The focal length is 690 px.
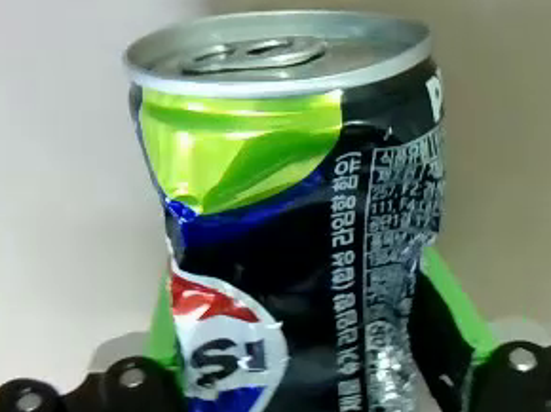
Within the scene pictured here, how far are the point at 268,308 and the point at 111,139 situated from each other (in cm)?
6.8

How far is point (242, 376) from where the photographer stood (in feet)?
0.38

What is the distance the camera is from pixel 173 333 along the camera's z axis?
0.12m

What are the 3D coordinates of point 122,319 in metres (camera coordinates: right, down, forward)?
(-0.039, 0.030, 0.176)

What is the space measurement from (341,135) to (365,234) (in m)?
0.02

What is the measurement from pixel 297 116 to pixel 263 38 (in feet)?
0.07

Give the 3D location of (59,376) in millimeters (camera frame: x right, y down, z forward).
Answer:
(-62, 50, 190)

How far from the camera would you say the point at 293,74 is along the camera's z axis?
10.0cm

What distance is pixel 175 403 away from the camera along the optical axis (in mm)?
101

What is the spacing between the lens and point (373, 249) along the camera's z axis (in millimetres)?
110

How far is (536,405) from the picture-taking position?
9.4 centimetres

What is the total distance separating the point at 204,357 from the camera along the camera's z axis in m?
0.11

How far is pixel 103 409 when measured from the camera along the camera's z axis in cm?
10.0

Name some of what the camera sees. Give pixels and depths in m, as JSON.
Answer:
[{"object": "dented black can", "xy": [291, 223], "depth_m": 0.106}]
